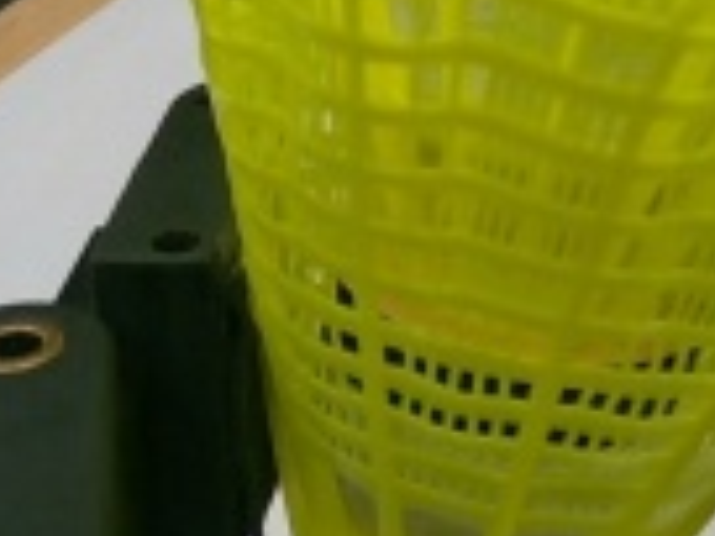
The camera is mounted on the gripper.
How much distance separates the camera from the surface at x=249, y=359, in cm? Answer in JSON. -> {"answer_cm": 8.8}
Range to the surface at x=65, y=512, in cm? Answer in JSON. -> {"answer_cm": 6.4}
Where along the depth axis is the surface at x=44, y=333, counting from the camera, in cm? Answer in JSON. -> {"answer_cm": 8.0}
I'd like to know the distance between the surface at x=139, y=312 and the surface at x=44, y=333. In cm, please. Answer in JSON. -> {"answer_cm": 0.7}
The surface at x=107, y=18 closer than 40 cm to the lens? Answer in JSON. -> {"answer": false}
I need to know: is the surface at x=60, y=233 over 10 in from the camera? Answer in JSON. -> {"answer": true}
